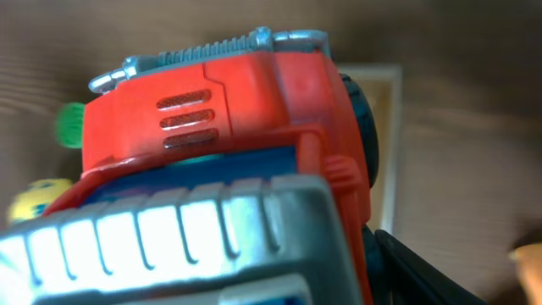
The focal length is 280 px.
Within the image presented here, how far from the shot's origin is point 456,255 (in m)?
0.23

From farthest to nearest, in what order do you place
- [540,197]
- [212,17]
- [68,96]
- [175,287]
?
[68,96], [212,17], [540,197], [175,287]

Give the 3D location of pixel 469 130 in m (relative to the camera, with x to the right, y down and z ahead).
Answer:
(0.169, -0.017, 0.229)

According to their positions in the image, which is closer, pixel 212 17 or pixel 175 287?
pixel 175 287

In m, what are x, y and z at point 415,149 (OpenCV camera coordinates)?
(0.128, -0.002, 0.238)

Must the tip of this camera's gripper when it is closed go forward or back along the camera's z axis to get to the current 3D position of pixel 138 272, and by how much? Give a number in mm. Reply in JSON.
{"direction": "back", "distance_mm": 42}

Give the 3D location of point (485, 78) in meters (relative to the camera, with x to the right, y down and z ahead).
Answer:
(0.182, -0.061, 0.228)

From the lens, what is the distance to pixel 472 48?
23.1 centimetres

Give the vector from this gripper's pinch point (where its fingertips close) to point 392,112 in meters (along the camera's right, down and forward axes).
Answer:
(0.111, -0.070, 0.149)

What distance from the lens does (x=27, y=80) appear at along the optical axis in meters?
0.35

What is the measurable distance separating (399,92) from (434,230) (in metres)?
0.12

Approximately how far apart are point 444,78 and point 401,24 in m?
0.06

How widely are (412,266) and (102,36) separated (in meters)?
0.38

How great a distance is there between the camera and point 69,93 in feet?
1.08

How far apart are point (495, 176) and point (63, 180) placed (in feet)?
1.37

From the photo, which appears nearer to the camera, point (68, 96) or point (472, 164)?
point (472, 164)

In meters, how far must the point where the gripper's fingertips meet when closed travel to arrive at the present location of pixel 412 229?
0.19

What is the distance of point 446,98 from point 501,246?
128 millimetres

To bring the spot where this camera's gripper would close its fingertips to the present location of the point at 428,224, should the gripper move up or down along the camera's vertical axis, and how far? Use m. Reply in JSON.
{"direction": "down", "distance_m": 0.028}

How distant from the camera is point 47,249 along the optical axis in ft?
0.18

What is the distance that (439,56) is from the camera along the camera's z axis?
237mm

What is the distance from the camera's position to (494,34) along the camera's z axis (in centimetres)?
22.8

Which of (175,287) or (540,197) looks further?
(540,197)

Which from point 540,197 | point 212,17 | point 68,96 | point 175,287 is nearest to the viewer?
point 175,287

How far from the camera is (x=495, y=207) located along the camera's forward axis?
222mm

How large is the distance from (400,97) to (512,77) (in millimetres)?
87

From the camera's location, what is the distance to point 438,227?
0.23 m
